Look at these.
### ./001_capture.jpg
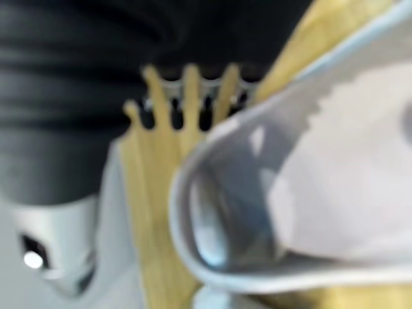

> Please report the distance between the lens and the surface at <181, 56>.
Around 0.074 meters.
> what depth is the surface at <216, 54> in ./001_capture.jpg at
The depth is 0.076 meters.
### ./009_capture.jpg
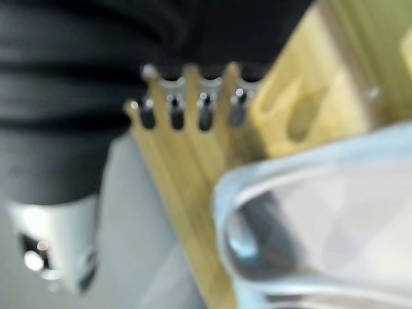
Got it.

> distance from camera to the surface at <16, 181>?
I'd say 0.070 meters.
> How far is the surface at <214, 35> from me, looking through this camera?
Maybe 0.064 meters.
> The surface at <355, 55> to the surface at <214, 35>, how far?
0.167 meters
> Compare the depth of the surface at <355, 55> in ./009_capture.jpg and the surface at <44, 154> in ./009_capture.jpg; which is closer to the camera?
The surface at <44, 154> in ./009_capture.jpg is closer.
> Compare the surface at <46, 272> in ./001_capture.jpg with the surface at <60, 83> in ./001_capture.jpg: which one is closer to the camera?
Looks like the surface at <60, 83> in ./001_capture.jpg.
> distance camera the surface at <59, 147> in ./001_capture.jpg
Around 0.070 meters.
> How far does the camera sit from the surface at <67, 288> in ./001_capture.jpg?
That's 0.123 meters.
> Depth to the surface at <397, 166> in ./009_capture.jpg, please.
It's roughly 0.148 meters from the lens.
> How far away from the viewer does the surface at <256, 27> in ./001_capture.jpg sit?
Somewhere near 0.069 meters.
